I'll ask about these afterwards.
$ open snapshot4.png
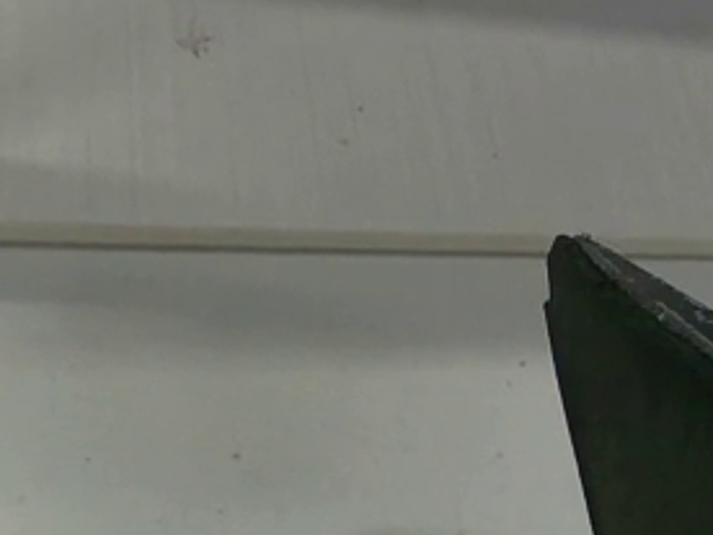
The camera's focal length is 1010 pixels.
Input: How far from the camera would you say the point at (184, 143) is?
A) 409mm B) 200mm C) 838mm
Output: A
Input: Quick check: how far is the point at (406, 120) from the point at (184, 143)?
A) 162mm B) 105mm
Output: B
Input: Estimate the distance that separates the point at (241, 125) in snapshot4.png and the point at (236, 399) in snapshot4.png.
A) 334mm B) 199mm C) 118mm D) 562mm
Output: C
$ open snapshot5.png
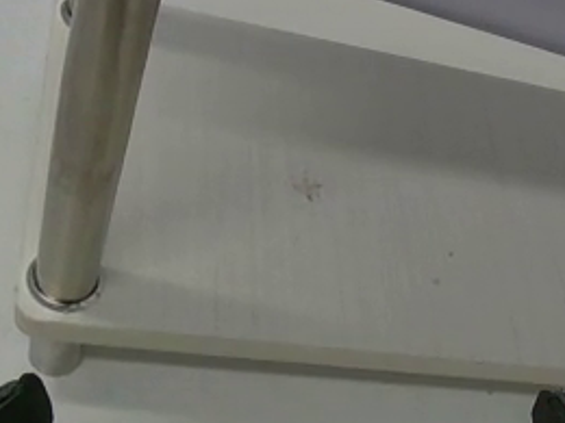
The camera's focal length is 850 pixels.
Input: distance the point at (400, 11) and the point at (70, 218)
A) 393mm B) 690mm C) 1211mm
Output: A
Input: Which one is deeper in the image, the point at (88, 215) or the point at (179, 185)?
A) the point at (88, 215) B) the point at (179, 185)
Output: B
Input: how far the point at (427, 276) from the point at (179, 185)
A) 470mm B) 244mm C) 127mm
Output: C
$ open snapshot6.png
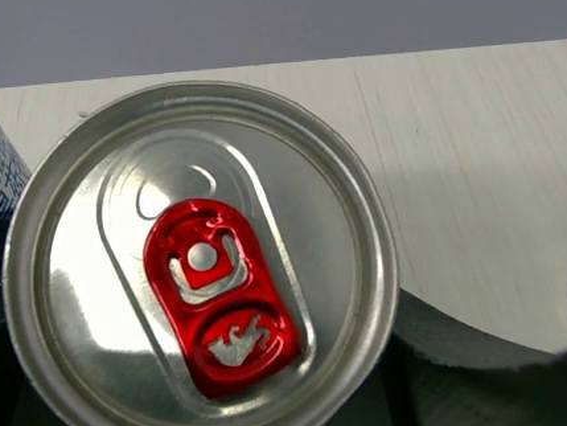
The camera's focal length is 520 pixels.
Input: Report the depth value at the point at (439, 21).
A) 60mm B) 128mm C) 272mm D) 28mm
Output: C
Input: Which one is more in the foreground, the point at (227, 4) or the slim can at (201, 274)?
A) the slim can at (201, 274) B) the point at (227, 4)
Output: A
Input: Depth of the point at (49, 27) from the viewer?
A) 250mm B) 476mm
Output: A
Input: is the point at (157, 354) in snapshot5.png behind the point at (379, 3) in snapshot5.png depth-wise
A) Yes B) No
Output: B
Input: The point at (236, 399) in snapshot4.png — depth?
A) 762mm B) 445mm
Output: B
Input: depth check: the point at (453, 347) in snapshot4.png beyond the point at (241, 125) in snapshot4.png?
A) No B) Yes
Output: B
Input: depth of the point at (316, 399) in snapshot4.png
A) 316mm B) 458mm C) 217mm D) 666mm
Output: B
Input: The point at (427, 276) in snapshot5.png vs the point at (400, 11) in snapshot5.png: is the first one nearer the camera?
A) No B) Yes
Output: B
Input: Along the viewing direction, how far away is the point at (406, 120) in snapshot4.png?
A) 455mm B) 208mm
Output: A
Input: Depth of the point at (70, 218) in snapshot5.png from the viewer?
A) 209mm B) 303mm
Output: B
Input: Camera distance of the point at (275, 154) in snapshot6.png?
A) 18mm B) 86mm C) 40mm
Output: B
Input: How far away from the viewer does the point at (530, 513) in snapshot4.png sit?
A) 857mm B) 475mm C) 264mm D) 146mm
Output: B
